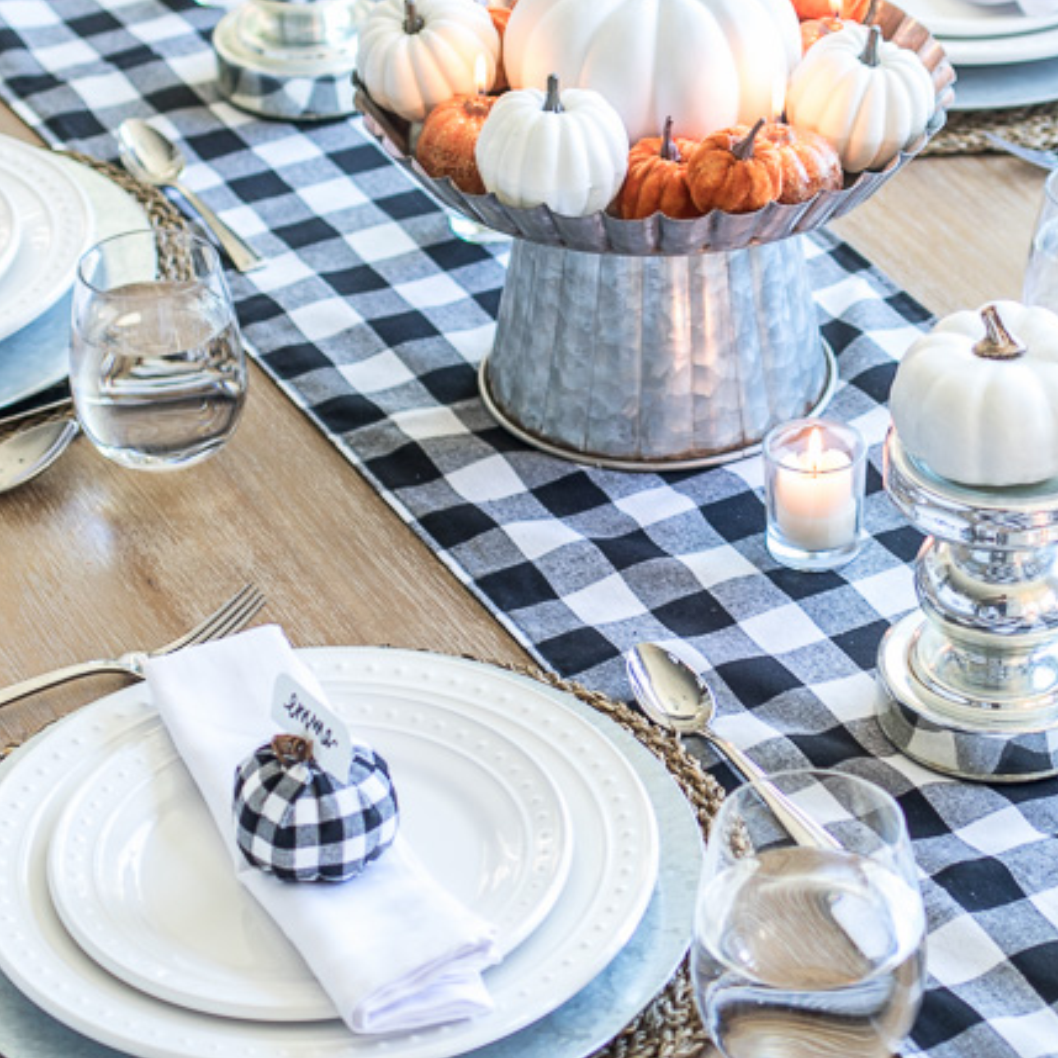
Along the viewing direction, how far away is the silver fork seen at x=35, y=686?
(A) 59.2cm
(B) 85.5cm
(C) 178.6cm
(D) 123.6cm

C

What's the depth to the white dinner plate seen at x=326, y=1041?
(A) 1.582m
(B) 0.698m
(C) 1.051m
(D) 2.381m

A

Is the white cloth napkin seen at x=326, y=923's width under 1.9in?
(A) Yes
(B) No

B

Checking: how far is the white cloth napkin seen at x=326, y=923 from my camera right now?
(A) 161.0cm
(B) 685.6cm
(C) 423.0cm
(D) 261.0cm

A

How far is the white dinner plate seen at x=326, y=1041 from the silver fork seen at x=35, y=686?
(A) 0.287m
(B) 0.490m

A

